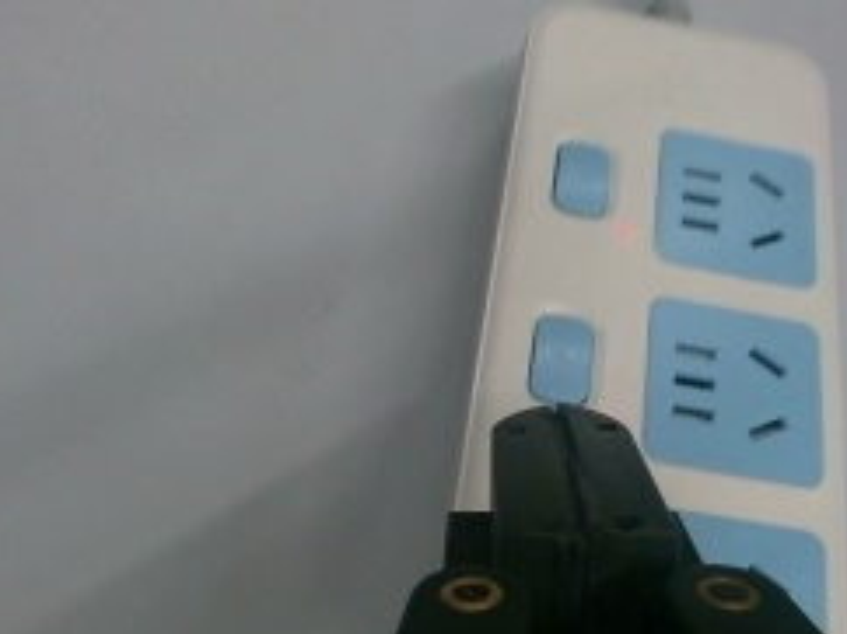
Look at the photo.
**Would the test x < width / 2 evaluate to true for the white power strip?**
no

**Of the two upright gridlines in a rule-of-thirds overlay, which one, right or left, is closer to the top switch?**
right

